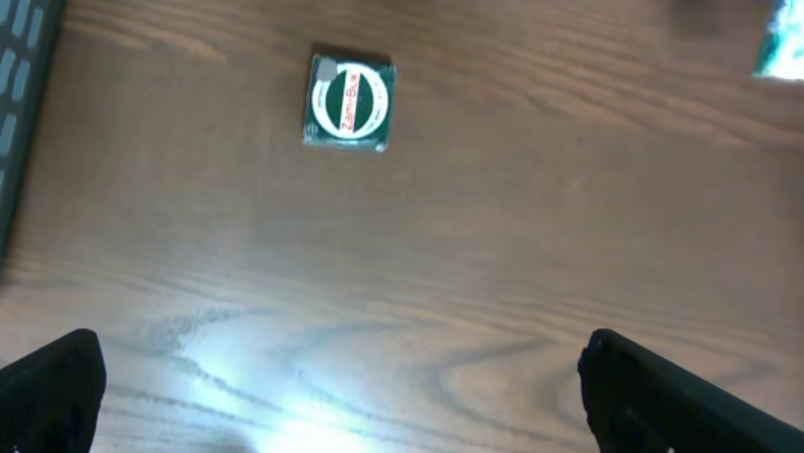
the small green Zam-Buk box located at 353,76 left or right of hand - Right.
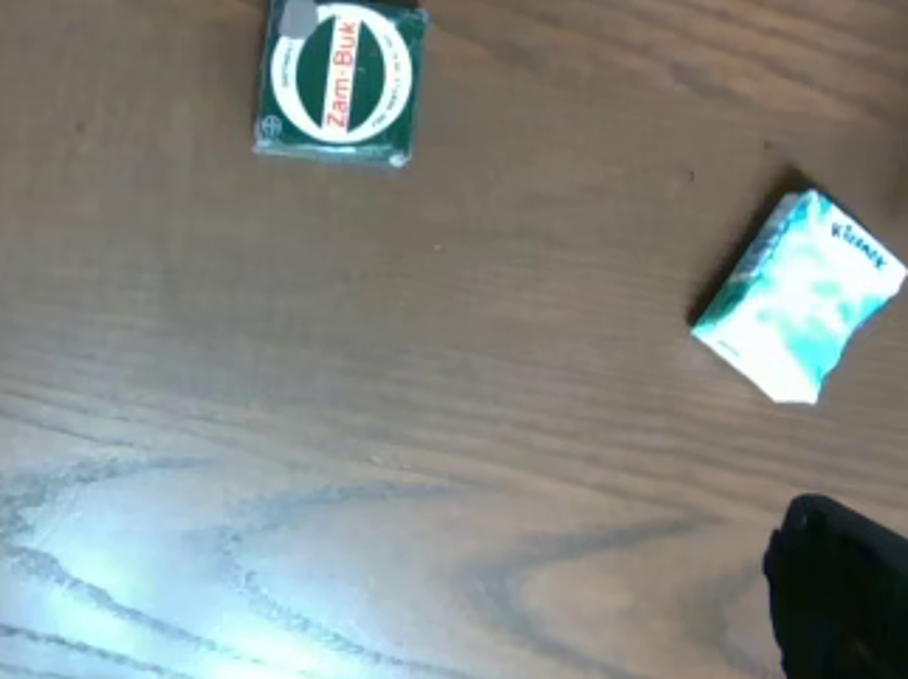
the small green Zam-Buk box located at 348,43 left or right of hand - Right.
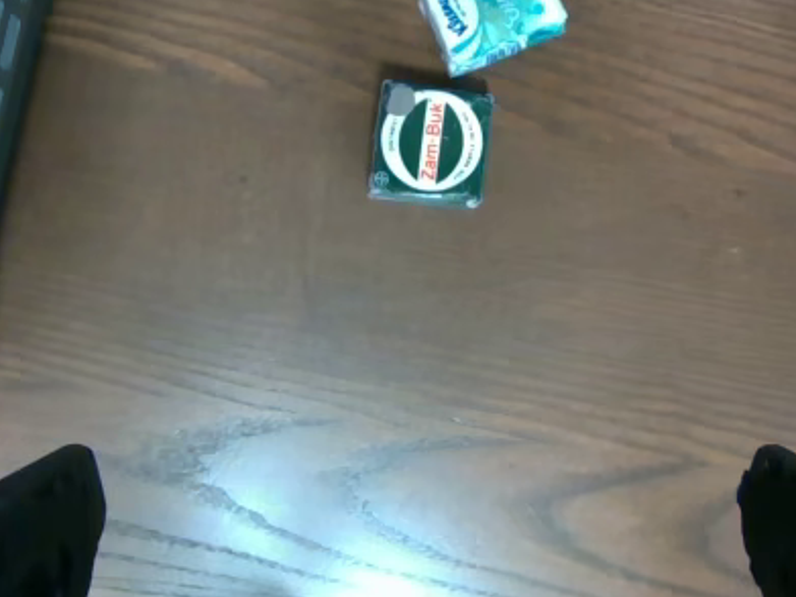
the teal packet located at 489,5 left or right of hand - Right.
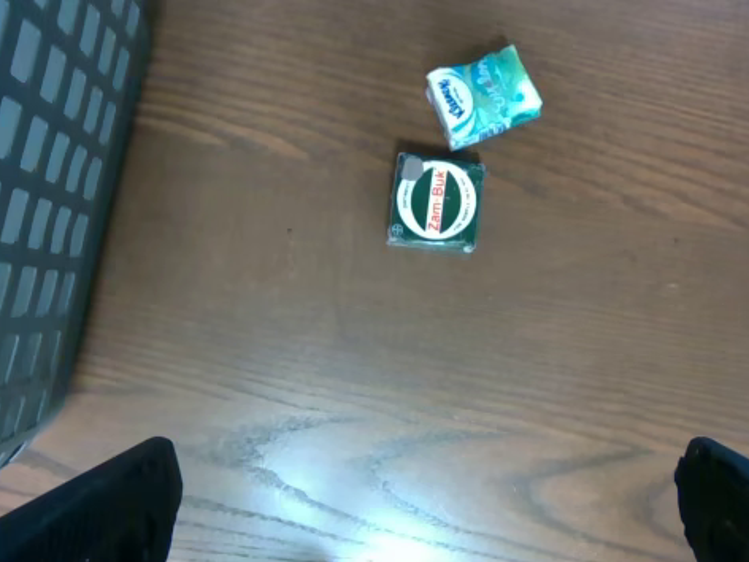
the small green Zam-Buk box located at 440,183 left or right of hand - Right.
